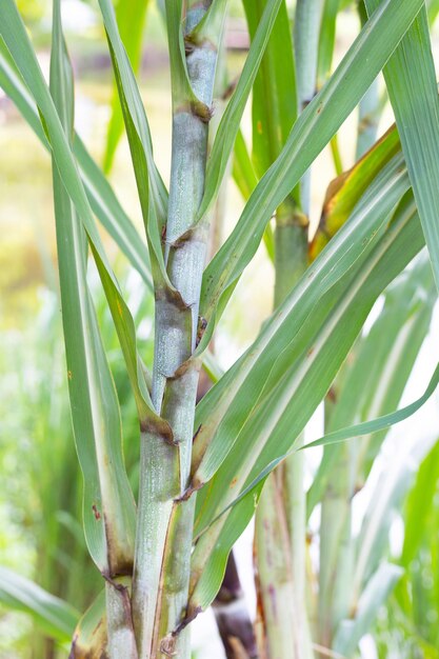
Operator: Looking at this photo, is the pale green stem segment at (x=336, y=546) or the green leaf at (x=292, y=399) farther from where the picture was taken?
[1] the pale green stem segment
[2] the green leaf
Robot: [1]
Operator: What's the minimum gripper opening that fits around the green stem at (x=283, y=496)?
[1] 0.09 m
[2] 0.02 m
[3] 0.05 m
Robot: [3]
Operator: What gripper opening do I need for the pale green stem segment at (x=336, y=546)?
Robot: 0.04 m
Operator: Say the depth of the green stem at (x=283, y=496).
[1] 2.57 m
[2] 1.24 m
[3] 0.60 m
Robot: [2]
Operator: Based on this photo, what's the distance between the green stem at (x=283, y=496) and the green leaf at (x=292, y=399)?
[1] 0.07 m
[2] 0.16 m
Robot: [2]
